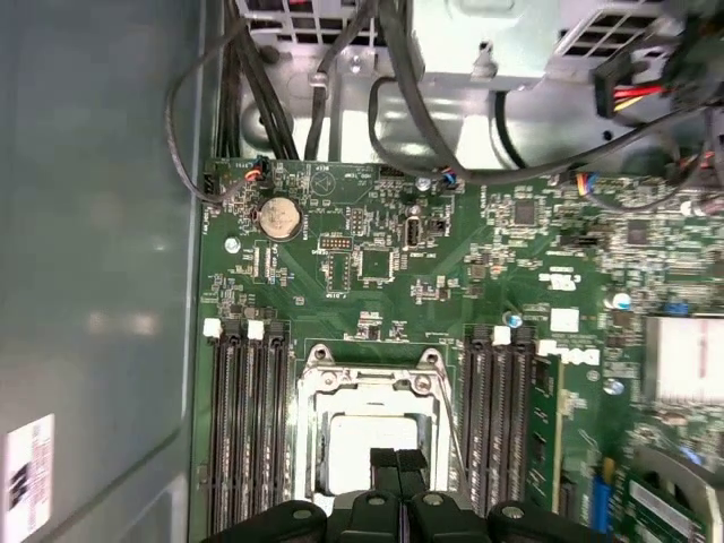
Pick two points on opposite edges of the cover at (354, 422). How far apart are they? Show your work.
Real span ≈ 7.9 cm
Opposite edges: (296, 421), (454, 426)
Span in the image = √((454 − 296)² + (426 − 421)²) = 158 px
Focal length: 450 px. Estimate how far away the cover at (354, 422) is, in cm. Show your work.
Depth = focal length × real span ÷ span in the image = 450 × 7.9 ÷ 158 = 22.5 cm
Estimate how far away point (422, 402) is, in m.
0.217
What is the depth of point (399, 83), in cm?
15.8
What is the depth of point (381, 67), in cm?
24.1
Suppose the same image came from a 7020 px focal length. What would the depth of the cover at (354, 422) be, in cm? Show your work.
Depth = focal length × real span ÷ span in the image = 7020 × 7.9 ÷ 158 = 351.0 cm
